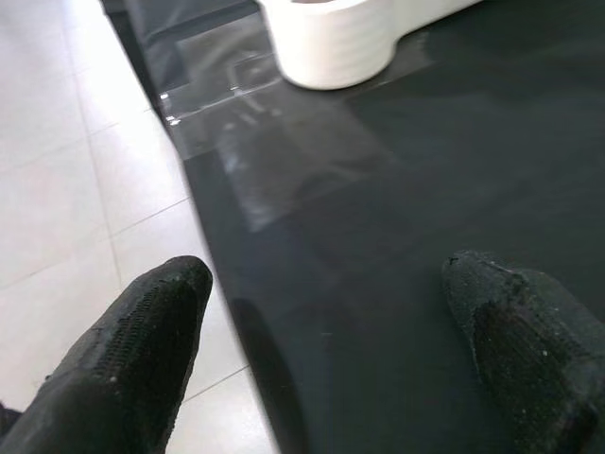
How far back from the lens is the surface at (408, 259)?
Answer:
4.7in.
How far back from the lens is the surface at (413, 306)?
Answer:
4.3in.
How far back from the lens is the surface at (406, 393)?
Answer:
3.7in.
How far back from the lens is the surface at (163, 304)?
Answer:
3.0in.
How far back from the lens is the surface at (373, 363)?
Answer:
4.0in.
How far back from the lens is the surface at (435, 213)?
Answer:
5.1in.
